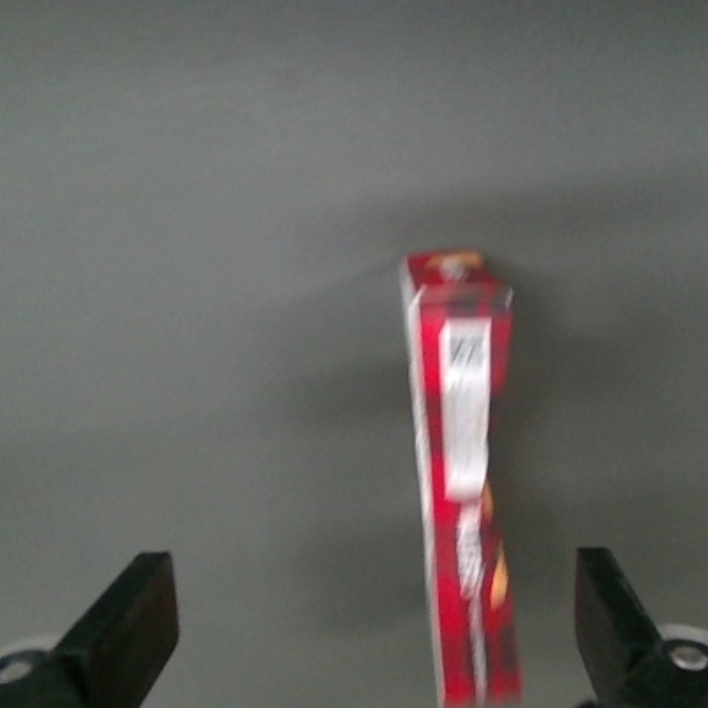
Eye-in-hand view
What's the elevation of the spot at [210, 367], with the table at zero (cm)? approximately 0.0 centimeters
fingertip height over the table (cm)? approximately 22.6 centimeters
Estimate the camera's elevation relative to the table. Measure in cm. approximately 37.0 centimeters
